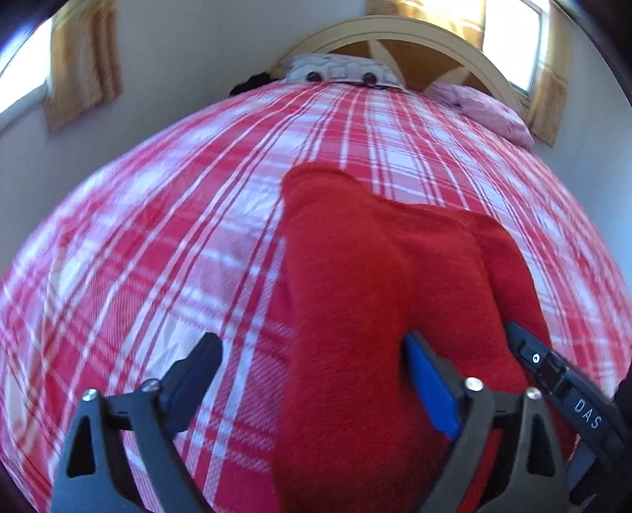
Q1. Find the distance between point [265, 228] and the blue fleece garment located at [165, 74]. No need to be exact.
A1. Not in the image

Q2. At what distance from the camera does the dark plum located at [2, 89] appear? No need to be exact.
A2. Not in view

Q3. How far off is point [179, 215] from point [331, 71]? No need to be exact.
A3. 1091 millimeters

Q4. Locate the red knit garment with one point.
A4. [379, 299]

